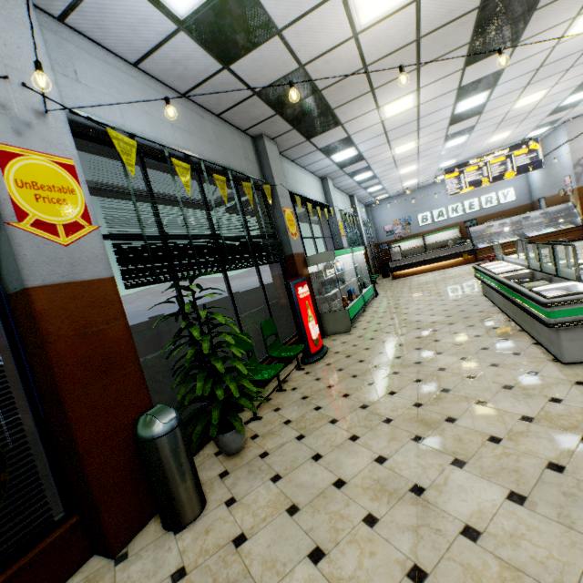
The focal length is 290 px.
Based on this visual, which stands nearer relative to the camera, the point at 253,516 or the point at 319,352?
the point at 253,516

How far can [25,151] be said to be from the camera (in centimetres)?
234

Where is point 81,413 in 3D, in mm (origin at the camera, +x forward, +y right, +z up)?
(2316, -1669, -966)

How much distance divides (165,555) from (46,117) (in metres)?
3.73

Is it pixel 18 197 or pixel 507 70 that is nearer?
pixel 18 197

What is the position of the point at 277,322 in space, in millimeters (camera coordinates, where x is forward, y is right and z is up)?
(6449, -312, -675)

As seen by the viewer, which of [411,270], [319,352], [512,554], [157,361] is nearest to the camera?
[512,554]

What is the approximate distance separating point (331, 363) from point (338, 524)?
11.2ft

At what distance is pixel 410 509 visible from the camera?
2.08 m

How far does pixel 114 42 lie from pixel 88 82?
69cm

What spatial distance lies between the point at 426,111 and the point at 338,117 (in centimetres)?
272

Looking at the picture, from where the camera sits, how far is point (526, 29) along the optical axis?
17.3ft

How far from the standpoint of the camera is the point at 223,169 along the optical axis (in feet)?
17.3

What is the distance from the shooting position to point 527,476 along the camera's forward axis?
2.10 metres

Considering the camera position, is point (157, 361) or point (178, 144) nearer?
point (157, 361)

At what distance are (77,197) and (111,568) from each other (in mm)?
3049

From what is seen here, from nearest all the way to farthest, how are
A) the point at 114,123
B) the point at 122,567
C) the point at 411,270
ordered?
the point at 122,567
the point at 114,123
the point at 411,270

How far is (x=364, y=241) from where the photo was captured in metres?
16.0

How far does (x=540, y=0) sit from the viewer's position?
15.2 feet

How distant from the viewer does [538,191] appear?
15844 millimetres

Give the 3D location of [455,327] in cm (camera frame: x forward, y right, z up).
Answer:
(565, 317, -70)

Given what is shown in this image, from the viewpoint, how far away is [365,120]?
727 centimetres

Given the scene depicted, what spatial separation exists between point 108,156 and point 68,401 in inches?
119
